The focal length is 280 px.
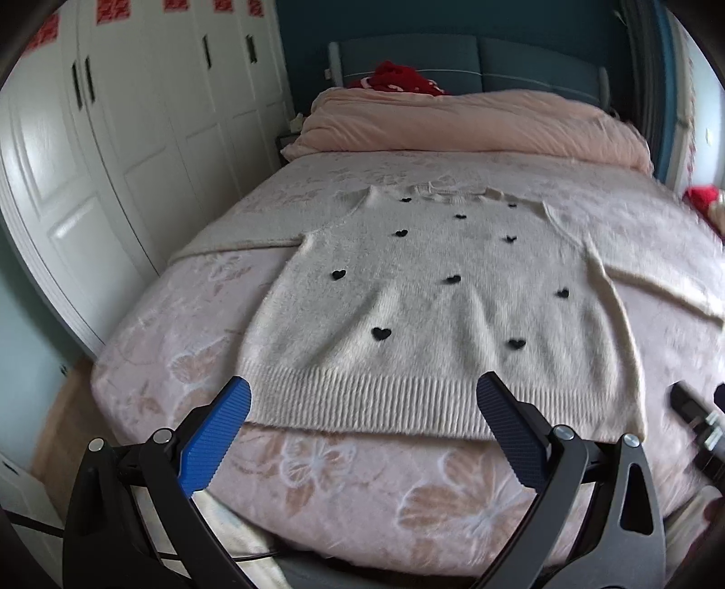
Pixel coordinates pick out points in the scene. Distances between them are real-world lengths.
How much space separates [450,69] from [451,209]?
1451 millimetres

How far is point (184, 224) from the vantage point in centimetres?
111.0

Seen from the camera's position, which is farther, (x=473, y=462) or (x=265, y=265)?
(x=265, y=265)

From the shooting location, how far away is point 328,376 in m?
0.272

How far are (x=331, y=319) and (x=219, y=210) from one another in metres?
1.332

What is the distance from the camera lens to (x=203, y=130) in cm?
107.2

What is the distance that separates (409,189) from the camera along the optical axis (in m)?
0.590

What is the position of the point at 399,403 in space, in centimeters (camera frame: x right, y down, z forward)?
(3.6, 10.0, 24.3)

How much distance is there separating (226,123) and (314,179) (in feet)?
3.324

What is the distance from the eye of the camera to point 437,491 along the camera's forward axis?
179 millimetres

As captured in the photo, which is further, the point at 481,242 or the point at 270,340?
the point at 481,242

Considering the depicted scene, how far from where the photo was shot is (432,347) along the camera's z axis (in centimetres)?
28.5

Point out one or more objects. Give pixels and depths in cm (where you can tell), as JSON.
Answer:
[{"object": "folded pink duvet", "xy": [475, 122], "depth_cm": 80.0}, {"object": "cream knit sweater", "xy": [434, 295], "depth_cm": 34.4}, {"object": "pink floral blanket", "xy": [362, 490], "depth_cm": 18.9}, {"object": "headboard", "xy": [442, 59]}]

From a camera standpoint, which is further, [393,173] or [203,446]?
[393,173]

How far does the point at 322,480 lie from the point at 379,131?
999 mm

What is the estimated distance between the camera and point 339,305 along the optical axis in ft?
1.159

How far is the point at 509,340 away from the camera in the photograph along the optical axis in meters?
0.279

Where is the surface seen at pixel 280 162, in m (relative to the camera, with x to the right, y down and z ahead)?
(-0.575, -0.953, 1.802)
